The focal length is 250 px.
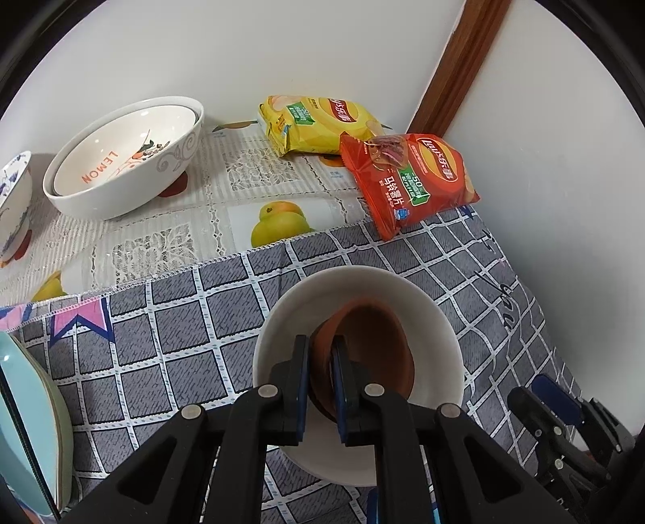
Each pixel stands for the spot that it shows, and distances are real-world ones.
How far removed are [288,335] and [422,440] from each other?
0.085m

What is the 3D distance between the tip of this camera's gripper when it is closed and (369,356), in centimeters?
3.0

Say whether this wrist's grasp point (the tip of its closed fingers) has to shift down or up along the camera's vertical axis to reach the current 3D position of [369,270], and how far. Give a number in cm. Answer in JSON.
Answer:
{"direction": "up", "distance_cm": 4.1}

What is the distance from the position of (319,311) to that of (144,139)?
313 mm

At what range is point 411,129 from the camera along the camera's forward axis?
1.495ft

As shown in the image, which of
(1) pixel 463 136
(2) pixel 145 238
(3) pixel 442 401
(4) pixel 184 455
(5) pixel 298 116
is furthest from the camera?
(1) pixel 463 136

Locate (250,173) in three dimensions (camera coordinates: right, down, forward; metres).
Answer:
(-0.076, -0.119, 0.250)

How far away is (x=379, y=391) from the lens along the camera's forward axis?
0.076 m

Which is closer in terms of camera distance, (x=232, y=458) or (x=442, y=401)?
(x=232, y=458)

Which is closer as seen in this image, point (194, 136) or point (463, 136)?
point (194, 136)

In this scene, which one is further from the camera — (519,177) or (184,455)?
(519,177)

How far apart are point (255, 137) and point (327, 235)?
194 millimetres

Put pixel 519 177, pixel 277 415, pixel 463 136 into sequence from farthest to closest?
1. pixel 463 136
2. pixel 519 177
3. pixel 277 415

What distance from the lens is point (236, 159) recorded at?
258 millimetres

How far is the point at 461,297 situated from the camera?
22.3 centimetres

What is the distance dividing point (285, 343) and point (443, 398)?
10.3 cm

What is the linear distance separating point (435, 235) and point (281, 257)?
183 millimetres

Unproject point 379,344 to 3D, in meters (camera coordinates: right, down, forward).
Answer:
(0.034, 0.036, 0.132)

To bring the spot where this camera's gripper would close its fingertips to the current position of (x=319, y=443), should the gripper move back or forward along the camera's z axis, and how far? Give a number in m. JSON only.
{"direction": "back", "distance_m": 0.023}

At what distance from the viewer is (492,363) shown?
0.596 ft

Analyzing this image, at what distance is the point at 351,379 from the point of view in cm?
8.4

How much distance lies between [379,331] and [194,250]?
0.156m

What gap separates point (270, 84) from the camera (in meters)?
0.280

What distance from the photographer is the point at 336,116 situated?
27.7 centimetres

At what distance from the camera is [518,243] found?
1.169 feet

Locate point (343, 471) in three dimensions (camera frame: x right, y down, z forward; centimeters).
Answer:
(1.2, 9.1, 9.2)

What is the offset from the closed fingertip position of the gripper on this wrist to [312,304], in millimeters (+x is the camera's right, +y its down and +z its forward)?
(-4, -21, 8)
